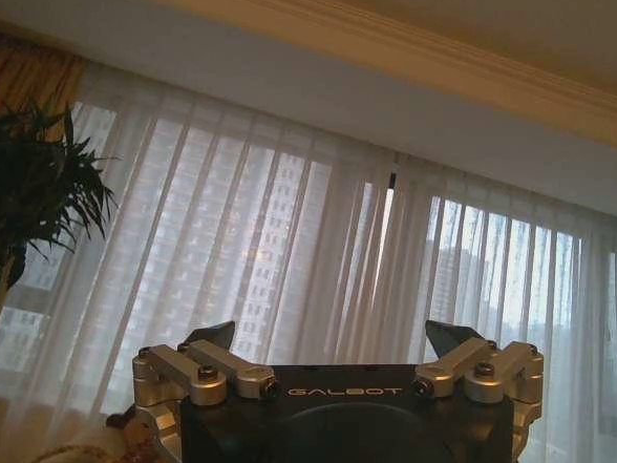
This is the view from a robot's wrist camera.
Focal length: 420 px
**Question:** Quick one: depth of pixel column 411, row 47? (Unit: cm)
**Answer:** Estimated at 175.6 centimetres.

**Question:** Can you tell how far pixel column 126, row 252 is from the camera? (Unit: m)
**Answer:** Maybe 2.237 metres.

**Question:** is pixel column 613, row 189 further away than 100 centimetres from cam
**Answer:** Yes.

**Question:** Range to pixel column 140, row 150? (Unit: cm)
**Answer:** Maybe 237.1 centimetres.

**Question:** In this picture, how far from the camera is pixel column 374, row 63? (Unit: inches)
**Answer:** Around 68.0 inches.

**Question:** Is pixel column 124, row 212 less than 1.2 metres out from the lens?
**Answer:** No.

